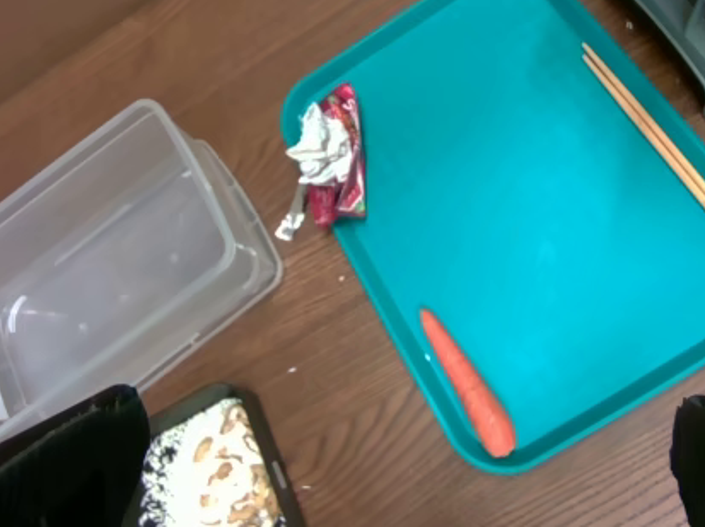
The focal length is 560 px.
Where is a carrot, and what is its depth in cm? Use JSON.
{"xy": [487, 415], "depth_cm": 42.4}
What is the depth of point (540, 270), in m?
0.47
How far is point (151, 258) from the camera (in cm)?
55.7
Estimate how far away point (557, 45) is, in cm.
51.6
